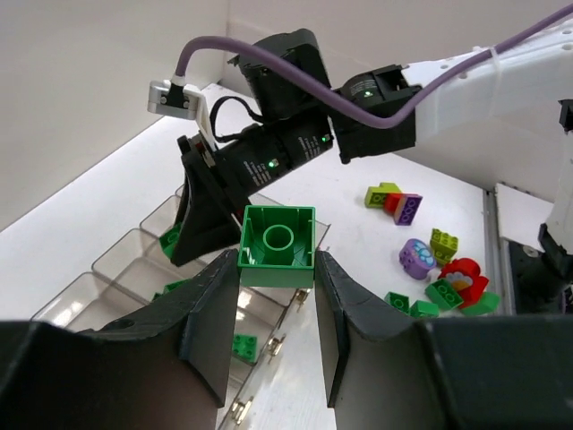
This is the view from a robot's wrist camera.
Query: If this photo were printed mirror-reversed across a two-page spread, which page would the purple brick near column 416, row 257 be on, left or right?
Result: Left.
Query: Suppose the arm on whichever side of the frame is closer handles the purple brick near column 416, row 257. Is that the left-side arm?
Result: No.
